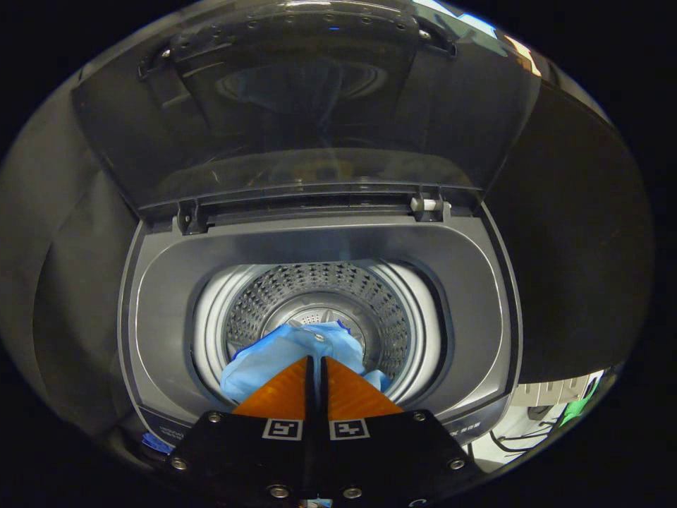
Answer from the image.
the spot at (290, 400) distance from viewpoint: 8.3 centimetres
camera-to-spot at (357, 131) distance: 17.7 centimetres
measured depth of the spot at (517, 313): 17.2 centimetres
